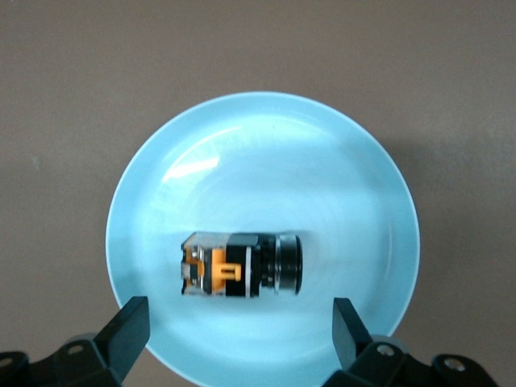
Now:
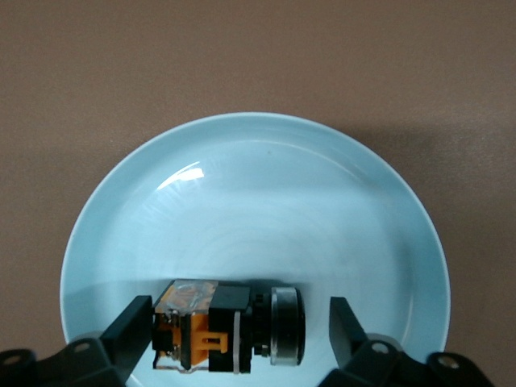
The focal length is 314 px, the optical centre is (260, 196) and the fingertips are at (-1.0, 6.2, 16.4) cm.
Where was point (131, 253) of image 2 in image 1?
[160, 210]
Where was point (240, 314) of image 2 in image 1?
[251, 250]
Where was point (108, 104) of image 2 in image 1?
[143, 88]
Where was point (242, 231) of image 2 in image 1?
[252, 192]
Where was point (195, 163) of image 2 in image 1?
[214, 135]
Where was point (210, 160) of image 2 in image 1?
[226, 134]
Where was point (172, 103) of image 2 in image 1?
[195, 87]
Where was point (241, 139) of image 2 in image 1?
[252, 116]
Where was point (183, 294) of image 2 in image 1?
[204, 239]
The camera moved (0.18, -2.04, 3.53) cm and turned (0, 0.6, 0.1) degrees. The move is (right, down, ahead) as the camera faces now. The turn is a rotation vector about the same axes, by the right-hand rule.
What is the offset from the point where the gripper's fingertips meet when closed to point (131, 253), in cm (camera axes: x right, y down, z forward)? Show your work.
Match in image 1: (160, 210)
Lens distortion: small
With the camera's turn undone = (160, 210) rotated by (0, -0.6, -0.1) degrees = (156, 210)
Disparity in y = 210 - 253 = -43 px
Pixels from centre = 210 - 196 = 14 px
Depth = (focal length · move down - pixels from centre · move ahead) / disparity = (314 · (-2.04) - 14 · 3.53) / (-43) = (-640.56 - 49.42) / (-43) = -689.98 / (-43) = 16.0 cm
Right of the camera = (x - centre x) · depth / focal length = (131 - 260) · 16.0 / 314 = -6.6 cm
Down from the camera = (y - centre y) · depth / focal length = (253 - 196) · 16.0 / 314 = 2.9 cm
From the fingertips = (right, down, depth) - fingertips = (-6.6, 2.9, 16.0) - (-1.0, 6.2, 16.4) = (-5.6, -3.3, -0.4) cm
Is that point where the fingertips would close? no
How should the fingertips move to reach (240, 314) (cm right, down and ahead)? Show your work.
Match in image 1: (251, 250)
Lens distortion: small
With the camera's turn undone = (251, 250) rotated by (0, -0.6, -0.1) degrees = (248, 250)
Disparity in y = 250 - 314 = -64 px
Pixels from centre = 250 - 196 = 54 px
Depth = (focal length · move down - pixels from centre · move ahead) / disparity = (314 · (-2.04) - 54 · 3.53) / (-64) = (-640.56 - 190.62) / (-64) = -831.18 / (-64) = 13.0 cm
Right of the camera = (x - centre x) · depth / focal length = (240 - 260) · 13.0 / 314 = -0.8 cm
Down from the camera = (y - centre y) · depth / focal length = (314 - 196) · 13.0 / 314 = 4.9 cm
From the fingertips = (right, down, depth) - fingertips = (-0.8, 4.9, 13.0) - (-1.0, 6.2, 16.4) = (0.2, -1.3, -3.4) cm
Is that point where the fingertips would close? maybe
